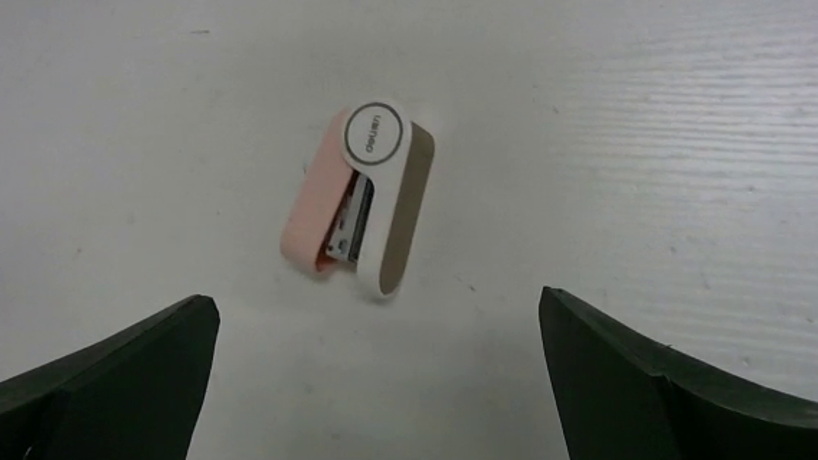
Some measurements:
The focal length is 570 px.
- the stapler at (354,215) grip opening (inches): 1.6
